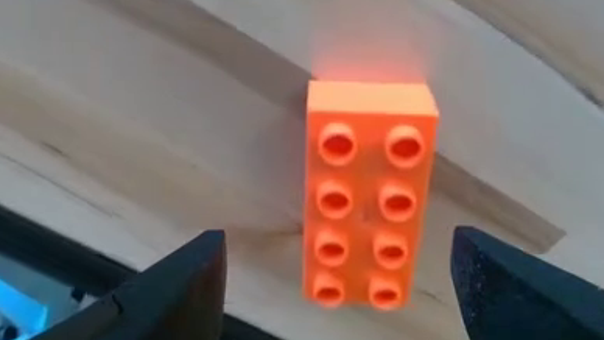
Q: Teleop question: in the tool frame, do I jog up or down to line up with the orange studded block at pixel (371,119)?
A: up
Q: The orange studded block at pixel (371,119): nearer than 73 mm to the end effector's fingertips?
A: yes
